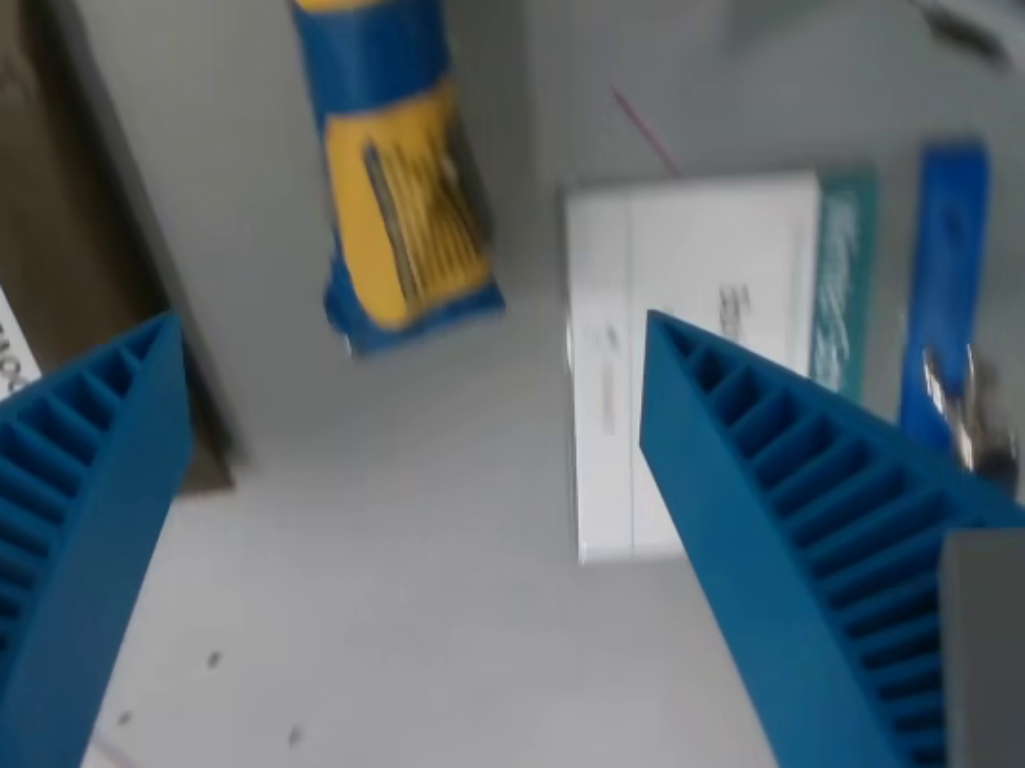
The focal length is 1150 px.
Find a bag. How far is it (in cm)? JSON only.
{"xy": [386, 144], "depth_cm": 23.9}
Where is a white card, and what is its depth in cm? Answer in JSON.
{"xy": [688, 253], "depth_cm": 28.2}
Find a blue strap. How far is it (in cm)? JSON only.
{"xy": [943, 276], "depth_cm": 28.1}
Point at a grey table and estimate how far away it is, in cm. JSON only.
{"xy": [434, 619], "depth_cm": 33.0}
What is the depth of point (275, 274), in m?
0.288
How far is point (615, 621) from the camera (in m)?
0.329
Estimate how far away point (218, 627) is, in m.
0.334
